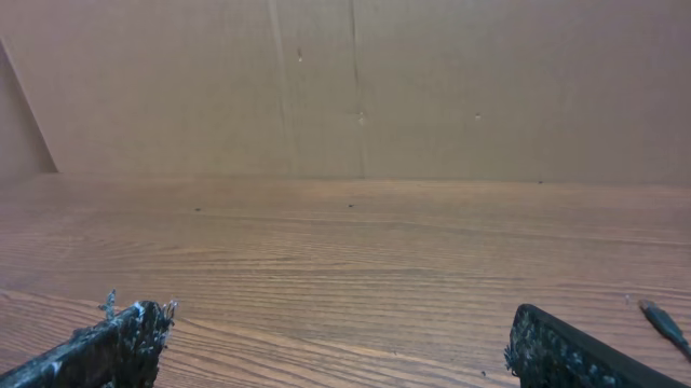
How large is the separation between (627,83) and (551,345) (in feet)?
1.887

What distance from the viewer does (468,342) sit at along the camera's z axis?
30.6 centimetres

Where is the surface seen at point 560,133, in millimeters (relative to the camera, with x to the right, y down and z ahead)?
(338, -91, 538)

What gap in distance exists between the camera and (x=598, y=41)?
0.478 meters

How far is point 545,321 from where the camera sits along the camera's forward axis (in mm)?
80

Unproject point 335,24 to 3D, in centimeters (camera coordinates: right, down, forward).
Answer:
(-1.2, -27.3, 56.7)

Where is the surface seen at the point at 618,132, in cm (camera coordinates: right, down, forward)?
(41.0, -8.9, 51.5)

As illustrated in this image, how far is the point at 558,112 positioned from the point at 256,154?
0.537 metres

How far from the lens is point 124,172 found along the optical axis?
33.04 inches

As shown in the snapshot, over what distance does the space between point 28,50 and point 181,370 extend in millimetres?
865

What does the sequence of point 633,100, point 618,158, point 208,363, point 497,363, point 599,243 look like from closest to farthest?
point 497,363
point 208,363
point 599,243
point 633,100
point 618,158

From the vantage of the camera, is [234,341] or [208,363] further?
[234,341]

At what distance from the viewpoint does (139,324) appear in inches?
3.13

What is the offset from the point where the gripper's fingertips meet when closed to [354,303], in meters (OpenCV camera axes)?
(0.013, 0.081, 0.269)

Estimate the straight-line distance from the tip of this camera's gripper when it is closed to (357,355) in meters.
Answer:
0.238

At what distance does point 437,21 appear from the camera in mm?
523

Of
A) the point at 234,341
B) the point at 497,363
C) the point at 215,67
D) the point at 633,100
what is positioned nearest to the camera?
the point at 497,363

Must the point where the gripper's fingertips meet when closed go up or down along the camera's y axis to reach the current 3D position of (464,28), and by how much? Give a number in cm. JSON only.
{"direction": "up", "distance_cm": 27.8}

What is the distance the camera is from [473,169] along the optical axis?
23.60 inches

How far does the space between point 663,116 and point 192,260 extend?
687 millimetres

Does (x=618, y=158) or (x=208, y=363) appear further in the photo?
(x=618, y=158)

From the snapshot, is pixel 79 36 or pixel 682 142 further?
pixel 79 36

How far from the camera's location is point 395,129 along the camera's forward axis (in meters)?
0.610

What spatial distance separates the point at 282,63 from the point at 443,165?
0.336m

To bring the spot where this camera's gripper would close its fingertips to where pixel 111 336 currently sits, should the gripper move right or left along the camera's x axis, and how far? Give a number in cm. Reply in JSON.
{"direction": "left", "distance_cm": 4.8}

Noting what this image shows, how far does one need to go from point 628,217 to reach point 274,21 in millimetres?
604

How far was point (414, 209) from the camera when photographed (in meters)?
0.534
